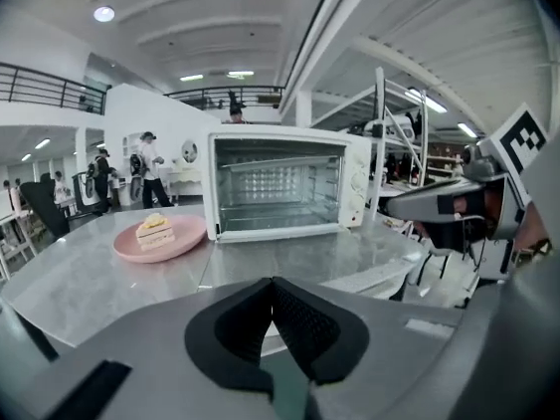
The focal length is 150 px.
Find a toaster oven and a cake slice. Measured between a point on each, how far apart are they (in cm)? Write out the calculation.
Toaster oven: at (272, 181), depth ~ 56.2 cm
Cake slice: at (155, 232), depth ~ 29.5 cm
Difference in the image plane ~ 30.8 cm
Depth difference = 56.2 - 29.5 = 26.7 cm
Straight-line distance = sqrt(difference in the image plane**2 + depth difference**2) = sqrt(30.8**2 + 26.7**2) = 40.8 cm
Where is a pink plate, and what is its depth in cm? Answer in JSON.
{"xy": [188, 227], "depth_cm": 38.4}
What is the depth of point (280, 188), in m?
0.572
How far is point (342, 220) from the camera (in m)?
0.388
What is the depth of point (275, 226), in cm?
38.4
